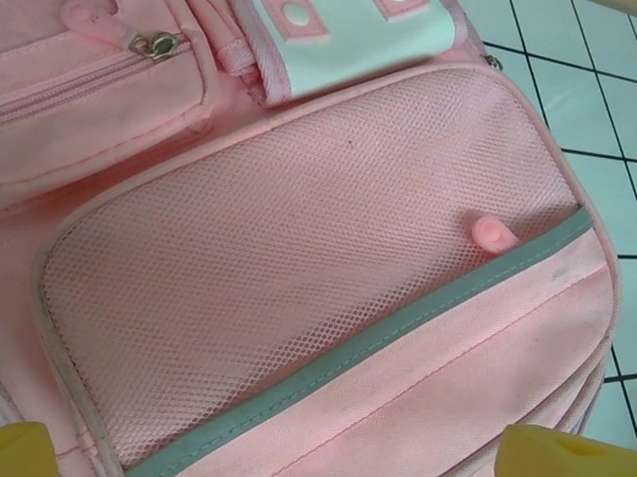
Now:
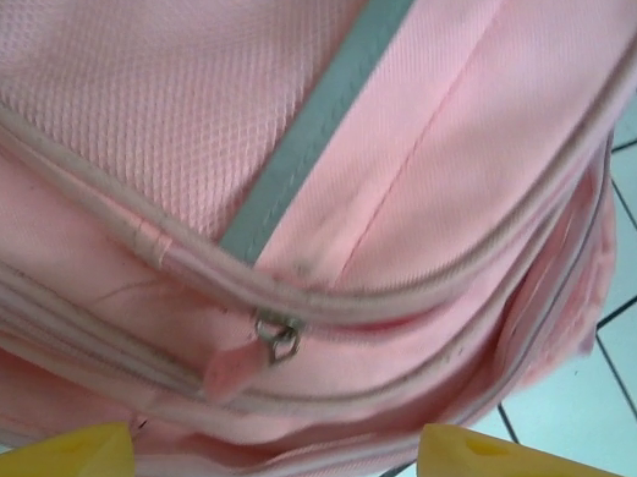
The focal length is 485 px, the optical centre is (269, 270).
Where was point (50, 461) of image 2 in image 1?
on the gripper
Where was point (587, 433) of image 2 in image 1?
out of view
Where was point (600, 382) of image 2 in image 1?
out of view
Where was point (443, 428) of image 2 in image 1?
on the gripper
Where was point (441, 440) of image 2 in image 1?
on the gripper
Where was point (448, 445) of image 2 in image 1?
on the gripper
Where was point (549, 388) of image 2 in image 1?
out of view
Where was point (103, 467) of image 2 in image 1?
on the gripper
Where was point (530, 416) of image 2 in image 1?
out of view
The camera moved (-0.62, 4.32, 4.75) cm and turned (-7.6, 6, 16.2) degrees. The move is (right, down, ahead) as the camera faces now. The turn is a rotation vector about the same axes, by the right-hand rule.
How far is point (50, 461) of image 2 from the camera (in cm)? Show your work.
Same point in image 1: it moves with the camera, so can't triangulate
Depth by eye ~ 7.5 cm
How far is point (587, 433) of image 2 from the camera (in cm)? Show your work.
Same point in image 1: out of view, so can't triangulate
Depth by eye ~ 27.0 cm
